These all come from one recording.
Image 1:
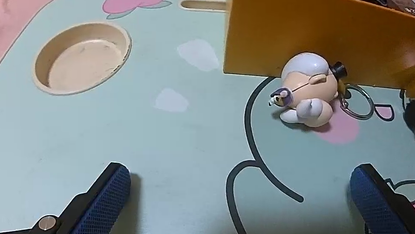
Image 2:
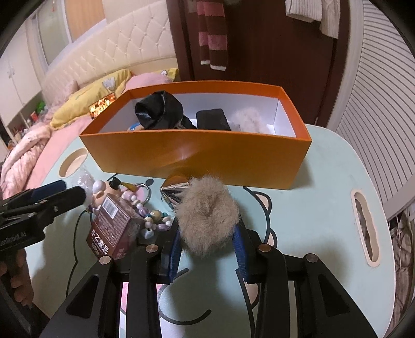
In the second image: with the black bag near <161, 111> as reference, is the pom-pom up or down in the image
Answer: down
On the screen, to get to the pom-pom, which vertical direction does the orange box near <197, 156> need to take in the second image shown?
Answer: down
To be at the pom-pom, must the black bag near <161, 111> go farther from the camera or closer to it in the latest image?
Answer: closer
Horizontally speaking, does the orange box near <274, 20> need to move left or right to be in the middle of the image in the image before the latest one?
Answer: left
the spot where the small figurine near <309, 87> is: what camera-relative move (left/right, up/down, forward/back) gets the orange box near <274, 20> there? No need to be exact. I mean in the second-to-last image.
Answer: right by 18 mm; down by 36 mm; back by 0 mm
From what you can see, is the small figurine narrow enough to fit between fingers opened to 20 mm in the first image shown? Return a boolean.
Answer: false
